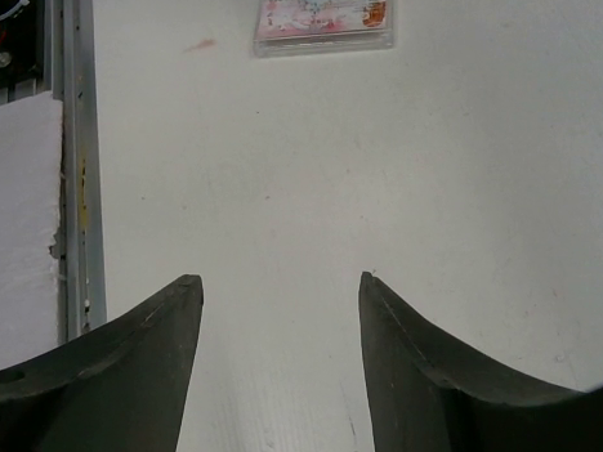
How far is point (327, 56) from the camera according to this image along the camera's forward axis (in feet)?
1.375

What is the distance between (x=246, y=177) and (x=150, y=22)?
0.206 meters

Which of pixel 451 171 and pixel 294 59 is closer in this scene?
pixel 451 171

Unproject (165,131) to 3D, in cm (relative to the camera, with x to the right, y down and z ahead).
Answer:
(-11.3, -7.8, 42.1)

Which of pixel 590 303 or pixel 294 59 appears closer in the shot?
pixel 590 303

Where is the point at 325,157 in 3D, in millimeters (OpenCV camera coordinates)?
(18, -51, 381)

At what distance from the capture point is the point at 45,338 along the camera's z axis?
36.4 centimetres

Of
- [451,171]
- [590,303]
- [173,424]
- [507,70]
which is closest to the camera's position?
[173,424]

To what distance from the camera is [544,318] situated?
12.00 inches

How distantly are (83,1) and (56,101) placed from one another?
12.6 cm

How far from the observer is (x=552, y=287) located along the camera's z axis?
1.021 ft

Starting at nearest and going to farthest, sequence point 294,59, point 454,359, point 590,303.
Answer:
1. point 454,359
2. point 590,303
3. point 294,59

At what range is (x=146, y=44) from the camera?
18.40 inches

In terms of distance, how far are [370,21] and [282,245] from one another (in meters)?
0.197

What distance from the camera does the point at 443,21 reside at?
40.9 cm

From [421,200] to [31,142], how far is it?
0.342 m

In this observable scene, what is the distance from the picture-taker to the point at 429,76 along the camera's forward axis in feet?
1.283

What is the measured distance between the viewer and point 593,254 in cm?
31.4

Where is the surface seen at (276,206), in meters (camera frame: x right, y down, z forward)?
(-0.019, -0.014, 0.372)

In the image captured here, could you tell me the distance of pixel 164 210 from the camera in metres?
0.390

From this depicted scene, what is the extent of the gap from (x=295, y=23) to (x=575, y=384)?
33.5 centimetres

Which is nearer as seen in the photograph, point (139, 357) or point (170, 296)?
point (139, 357)

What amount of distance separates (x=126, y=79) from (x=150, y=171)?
0.106 meters
